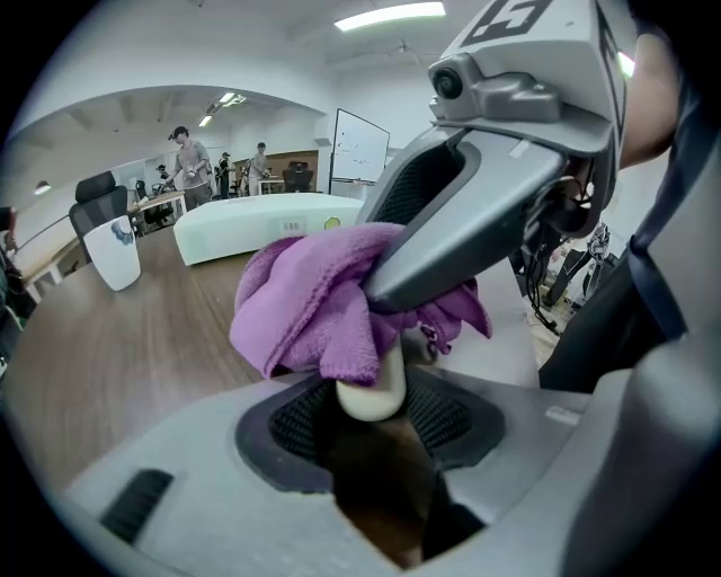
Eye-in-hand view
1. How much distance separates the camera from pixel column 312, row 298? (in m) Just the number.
0.082
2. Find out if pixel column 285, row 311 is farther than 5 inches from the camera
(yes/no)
no
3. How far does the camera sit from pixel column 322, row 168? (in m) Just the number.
3.178
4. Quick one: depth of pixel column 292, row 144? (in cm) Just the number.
312.7
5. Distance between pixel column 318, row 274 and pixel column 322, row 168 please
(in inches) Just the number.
160.8
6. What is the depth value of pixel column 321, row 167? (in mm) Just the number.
3183
